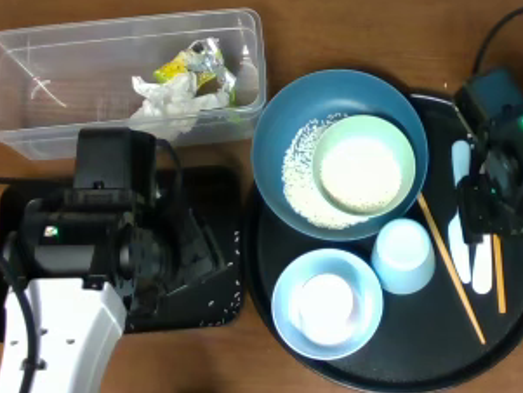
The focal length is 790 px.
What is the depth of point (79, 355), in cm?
47.7
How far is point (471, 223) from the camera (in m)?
0.795
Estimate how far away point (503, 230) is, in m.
0.794
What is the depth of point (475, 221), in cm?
79.6
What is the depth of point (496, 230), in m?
0.794
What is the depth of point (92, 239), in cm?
52.2
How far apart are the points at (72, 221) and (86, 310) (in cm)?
7.2
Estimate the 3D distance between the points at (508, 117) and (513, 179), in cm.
8.0
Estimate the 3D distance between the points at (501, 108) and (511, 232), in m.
0.148
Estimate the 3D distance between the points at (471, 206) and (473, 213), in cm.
0.8
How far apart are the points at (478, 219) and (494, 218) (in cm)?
1.6
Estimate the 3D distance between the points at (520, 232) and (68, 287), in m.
0.448
